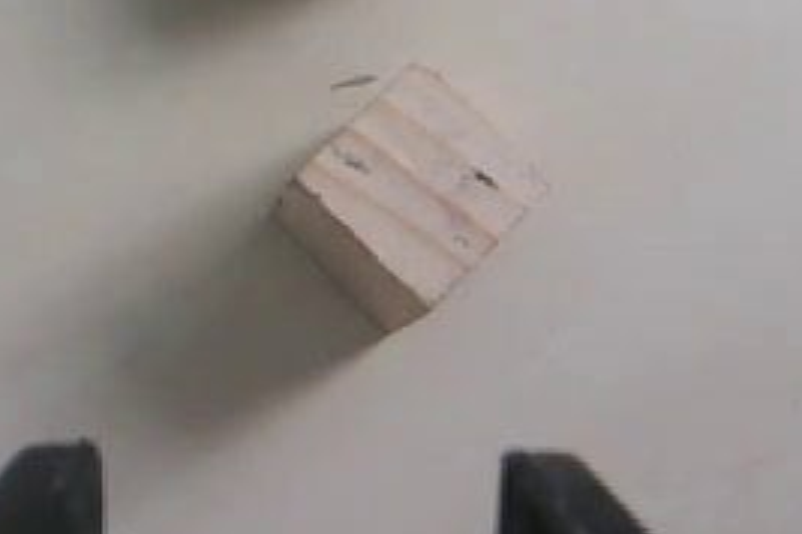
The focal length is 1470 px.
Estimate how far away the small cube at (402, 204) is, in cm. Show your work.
Physical size ≈ 6.0 cm
Endpoints: (333, 274), (486, 121)
Size in the image = √((486 - 333)² + (274 - 121)²) = 216 px
Depth = focal length × physical size / size in the image = 1470 × 6.0 / 216 = 40.8 cm
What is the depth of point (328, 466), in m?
0.412
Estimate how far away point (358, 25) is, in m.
0.443
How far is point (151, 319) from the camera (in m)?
0.413
